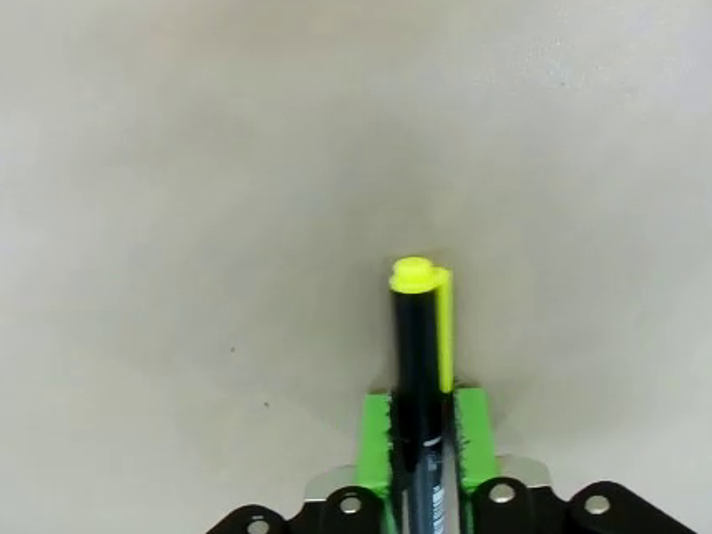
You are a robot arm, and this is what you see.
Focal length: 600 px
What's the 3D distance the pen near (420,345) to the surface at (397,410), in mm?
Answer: It's about 20 millimeters.
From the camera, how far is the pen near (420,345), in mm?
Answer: That's 141 millimeters.
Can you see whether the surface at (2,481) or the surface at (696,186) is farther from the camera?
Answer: The surface at (2,481) is deeper.
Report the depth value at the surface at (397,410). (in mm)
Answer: Somewhere near 150 millimeters.
